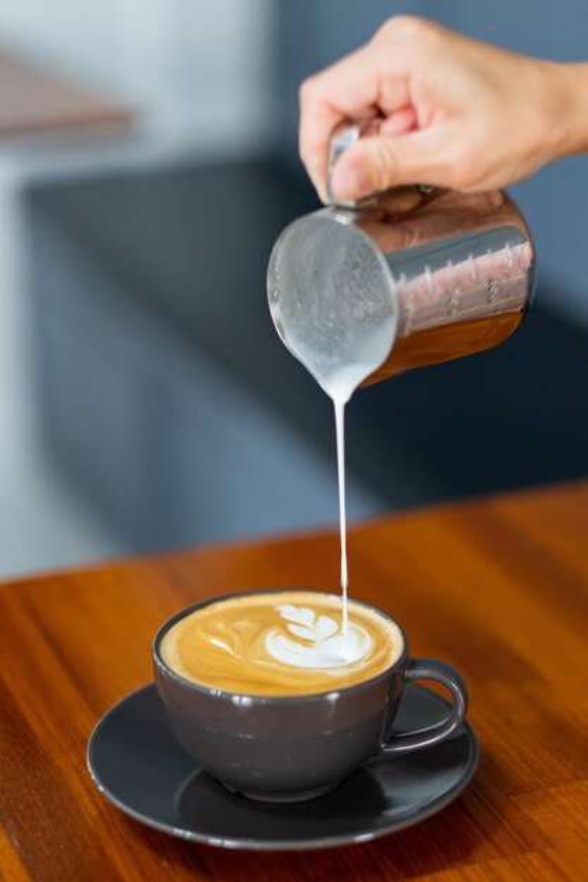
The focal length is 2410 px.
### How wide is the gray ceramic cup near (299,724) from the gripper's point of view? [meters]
Roughly 0.112 meters.

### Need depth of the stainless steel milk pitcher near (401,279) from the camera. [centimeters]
Roughly 94.4 centimeters.

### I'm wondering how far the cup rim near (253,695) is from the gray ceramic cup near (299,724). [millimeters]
Roughly 21 millimeters.

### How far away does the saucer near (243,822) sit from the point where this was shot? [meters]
Roughly 0.933 meters.

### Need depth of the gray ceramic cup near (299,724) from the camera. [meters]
Roughly 0.923 meters.

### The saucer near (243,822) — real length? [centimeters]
Roughly 14.7 centimeters.

